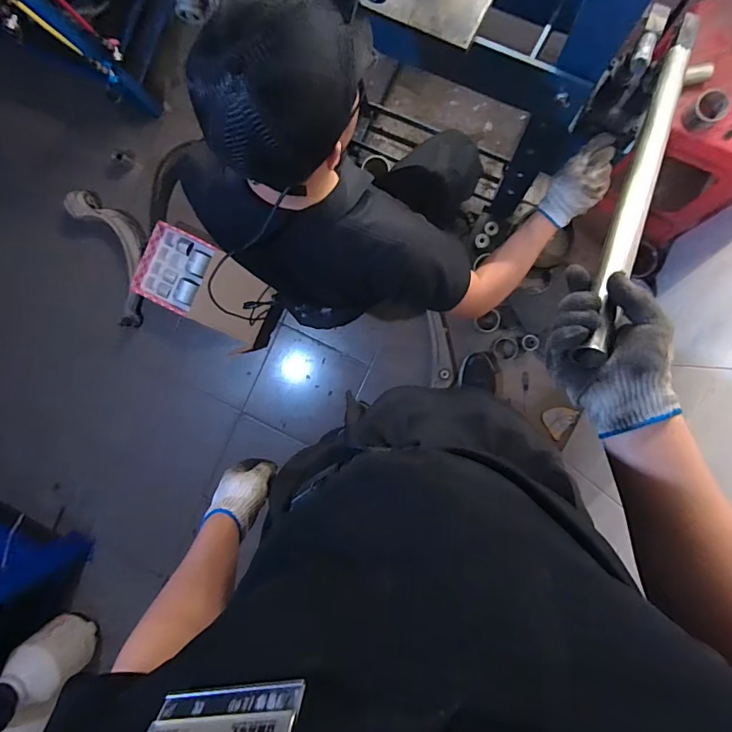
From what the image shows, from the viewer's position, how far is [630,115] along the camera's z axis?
74.4cm

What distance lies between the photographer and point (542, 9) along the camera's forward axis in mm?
690

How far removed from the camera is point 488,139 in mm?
1247

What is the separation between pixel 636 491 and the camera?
1.278 ft

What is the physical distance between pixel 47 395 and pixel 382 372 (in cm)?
125.5

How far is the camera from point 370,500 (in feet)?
1.104

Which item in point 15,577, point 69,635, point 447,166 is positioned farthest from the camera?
point 69,635

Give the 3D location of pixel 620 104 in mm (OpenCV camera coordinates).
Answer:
(423, -434, 735)

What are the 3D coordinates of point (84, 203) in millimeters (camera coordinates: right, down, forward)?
(-867, -500, 1364)

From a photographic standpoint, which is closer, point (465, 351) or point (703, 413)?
point (703, 413)

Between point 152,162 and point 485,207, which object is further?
point 152,162

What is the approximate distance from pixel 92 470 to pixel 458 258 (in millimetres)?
1452

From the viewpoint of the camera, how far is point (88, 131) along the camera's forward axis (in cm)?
133.8

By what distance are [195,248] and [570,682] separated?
137.7 centimetres

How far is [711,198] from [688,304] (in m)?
0.219

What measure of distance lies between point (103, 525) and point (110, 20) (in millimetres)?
1549

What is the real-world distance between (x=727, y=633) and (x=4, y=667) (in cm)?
176.2

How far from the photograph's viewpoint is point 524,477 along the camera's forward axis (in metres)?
0.380

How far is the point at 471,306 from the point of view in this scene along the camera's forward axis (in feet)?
2.671

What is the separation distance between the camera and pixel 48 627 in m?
1.422

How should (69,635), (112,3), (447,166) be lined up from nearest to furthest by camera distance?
1. (447,166)
2. (112,3)
3. (69,635)

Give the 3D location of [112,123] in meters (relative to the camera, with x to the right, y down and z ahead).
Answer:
(-0.765, -0.731, 1.335)
